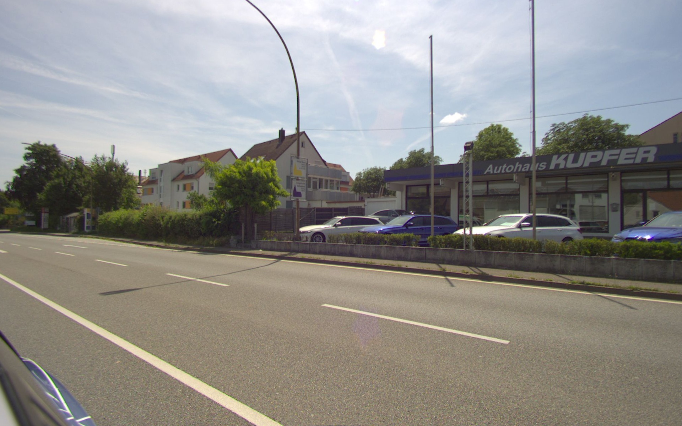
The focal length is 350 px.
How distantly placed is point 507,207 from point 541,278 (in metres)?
26.1

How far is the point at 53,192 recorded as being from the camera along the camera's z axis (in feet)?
165

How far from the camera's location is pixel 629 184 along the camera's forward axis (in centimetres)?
1701

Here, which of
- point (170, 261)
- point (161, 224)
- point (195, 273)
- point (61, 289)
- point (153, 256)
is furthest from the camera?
point (161, 224)

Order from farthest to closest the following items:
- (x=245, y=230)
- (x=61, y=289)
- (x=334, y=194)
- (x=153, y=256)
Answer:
1. (x=334, y=194)
2. (x=245, y=230)
3. (x=153, y=256)
4. (x=61, y=289)

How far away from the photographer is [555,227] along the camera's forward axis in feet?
38.7

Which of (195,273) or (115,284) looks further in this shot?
(195,273)

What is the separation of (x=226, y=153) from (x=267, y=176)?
4437 cm

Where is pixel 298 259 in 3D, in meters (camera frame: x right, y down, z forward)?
(-1.32, 1.64, 12.45)

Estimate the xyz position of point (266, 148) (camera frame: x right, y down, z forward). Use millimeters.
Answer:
(-8981, -7990, 45988)

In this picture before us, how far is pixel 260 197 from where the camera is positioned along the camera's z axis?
17544 mm

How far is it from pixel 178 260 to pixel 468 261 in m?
10.2

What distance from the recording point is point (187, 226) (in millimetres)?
20399

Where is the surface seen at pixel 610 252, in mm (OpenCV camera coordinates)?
(6286, 896, 8111)

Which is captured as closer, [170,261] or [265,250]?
[170,261]

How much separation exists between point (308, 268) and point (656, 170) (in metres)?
17.5

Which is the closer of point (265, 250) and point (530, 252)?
point (530, 252)

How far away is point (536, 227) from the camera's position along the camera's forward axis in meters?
9.45

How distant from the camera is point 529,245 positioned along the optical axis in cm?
925

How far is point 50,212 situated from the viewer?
5394cm

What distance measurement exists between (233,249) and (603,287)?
1454 centimetres

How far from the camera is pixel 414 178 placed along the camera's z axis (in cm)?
2153

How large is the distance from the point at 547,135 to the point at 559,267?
128 ft
